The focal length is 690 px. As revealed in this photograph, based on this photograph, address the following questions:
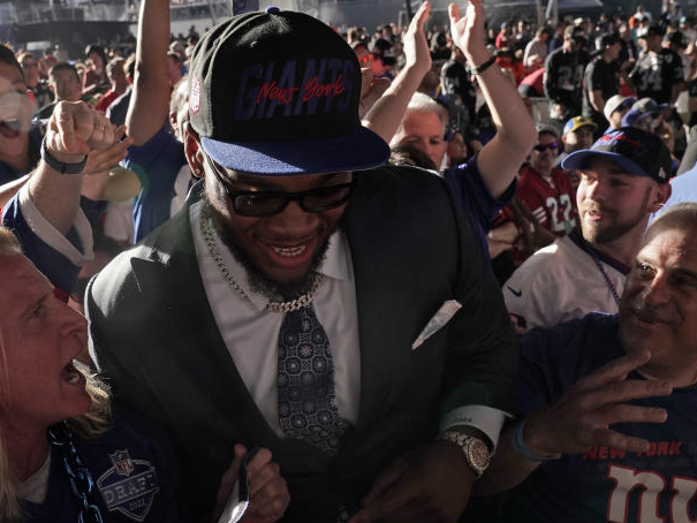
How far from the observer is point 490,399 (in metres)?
1.68

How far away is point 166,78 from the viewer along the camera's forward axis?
283 centimetres

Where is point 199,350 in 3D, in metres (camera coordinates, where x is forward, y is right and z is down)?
(1.49, -0.33, 0.20)

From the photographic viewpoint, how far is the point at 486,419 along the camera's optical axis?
1656 millimetres

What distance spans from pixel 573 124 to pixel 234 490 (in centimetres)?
454

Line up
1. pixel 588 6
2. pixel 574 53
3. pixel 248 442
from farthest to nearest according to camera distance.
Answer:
pixel 588 6
pixel 574 53
pixel 248 442

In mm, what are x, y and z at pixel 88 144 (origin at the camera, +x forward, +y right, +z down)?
(1804, -693, -311)

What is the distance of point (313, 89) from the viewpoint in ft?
4.49

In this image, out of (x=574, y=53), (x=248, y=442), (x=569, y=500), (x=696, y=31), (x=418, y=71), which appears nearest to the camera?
(x=248, y=442)

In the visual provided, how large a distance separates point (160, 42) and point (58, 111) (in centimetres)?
105

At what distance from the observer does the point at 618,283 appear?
258cm

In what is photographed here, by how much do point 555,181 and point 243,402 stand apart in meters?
3.33

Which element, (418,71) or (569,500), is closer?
(569,500)

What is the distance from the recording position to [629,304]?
1992 millimetres

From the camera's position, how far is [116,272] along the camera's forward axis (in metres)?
1.53

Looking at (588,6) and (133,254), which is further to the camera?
(588,6)

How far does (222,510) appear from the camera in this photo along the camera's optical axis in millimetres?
1403

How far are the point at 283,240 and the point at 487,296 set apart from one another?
1.90 ft

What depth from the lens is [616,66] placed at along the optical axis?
878 centimetres

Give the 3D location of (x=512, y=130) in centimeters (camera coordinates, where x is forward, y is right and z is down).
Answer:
(266, 60, -48)

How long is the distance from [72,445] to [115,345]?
24 centimetres

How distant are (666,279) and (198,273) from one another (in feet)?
4.09

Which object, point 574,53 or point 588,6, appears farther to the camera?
point 588,6
